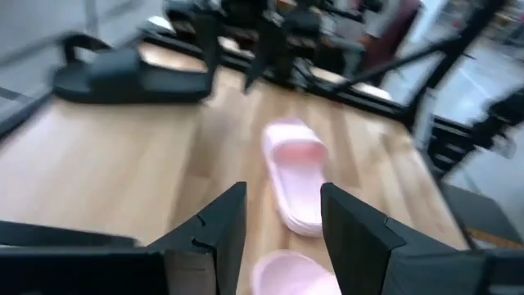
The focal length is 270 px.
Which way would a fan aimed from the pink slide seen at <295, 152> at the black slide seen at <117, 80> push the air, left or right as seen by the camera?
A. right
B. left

B.

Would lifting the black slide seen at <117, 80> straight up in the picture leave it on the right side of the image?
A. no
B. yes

A.

